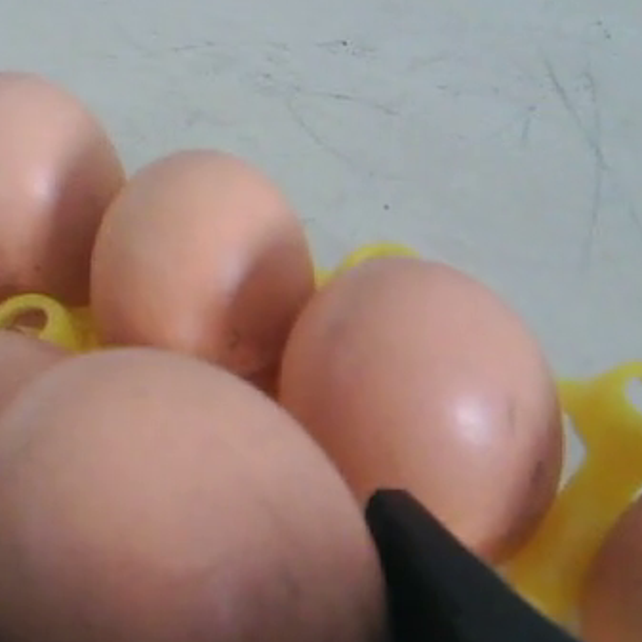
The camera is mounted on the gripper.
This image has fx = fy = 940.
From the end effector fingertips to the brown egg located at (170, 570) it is 4 centimeters.
